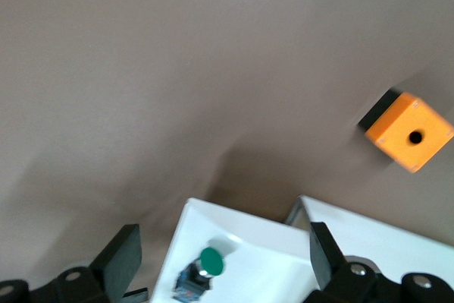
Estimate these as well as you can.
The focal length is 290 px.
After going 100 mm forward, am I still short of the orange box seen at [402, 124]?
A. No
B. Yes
B

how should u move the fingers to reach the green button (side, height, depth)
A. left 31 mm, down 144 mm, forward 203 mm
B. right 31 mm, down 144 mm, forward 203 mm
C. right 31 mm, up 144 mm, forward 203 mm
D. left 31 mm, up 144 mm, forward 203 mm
A

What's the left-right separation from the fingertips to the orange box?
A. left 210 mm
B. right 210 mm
B

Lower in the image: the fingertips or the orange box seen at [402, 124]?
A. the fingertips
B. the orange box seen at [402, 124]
A

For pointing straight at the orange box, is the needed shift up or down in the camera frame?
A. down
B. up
B

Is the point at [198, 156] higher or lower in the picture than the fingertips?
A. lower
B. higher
B

